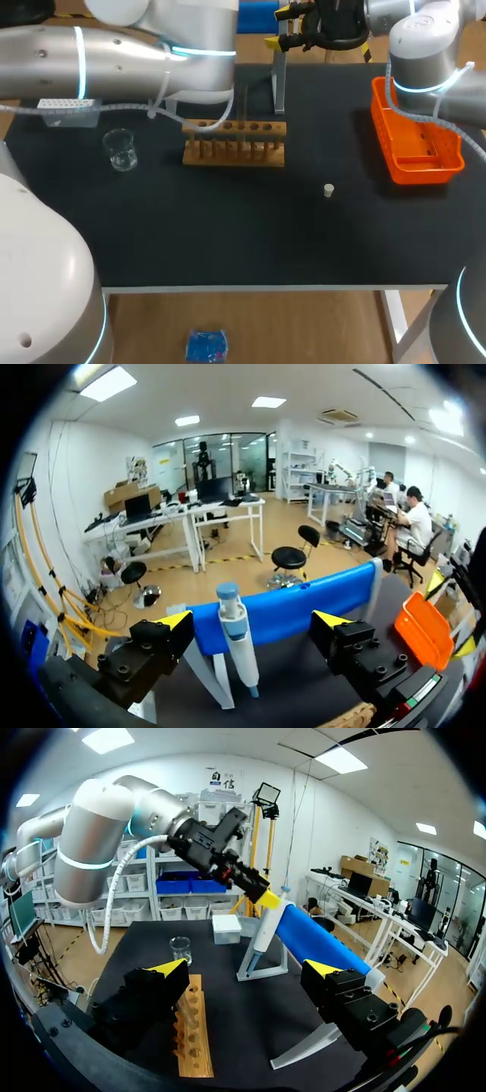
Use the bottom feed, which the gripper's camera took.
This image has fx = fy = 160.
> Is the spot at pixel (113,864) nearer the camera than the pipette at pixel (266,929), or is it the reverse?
The closer one is the pipette at pixel (266,929).
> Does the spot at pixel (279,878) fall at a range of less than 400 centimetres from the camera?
Yes
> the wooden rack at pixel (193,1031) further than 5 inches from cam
Yes
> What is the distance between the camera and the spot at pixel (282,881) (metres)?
2.650 metres or so.
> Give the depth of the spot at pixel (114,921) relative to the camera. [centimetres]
It's 164.4 centimetres away.
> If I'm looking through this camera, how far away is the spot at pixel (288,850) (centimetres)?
Somewhere near 246.6 centimetres.
